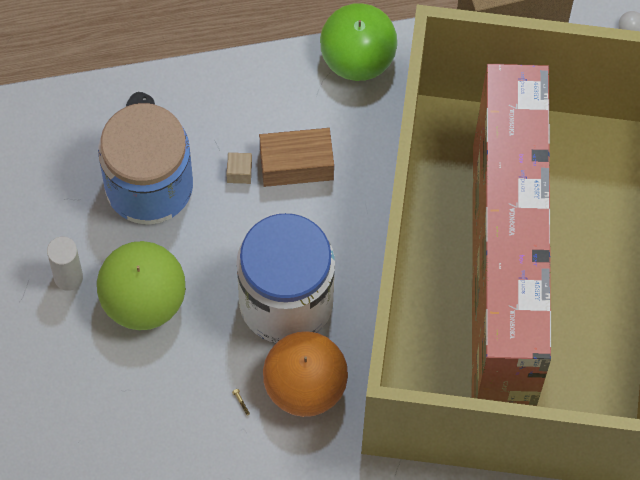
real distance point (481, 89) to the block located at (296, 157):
0.19 metres.
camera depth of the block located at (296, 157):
2.26 metres.
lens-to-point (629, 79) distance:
2.23 metres.
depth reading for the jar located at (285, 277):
2.12 metres.
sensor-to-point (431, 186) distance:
2.28 metres.
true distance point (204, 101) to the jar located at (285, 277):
0.27 metres.
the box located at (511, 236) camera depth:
2.07 metres.
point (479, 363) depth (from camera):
2.11 metres.
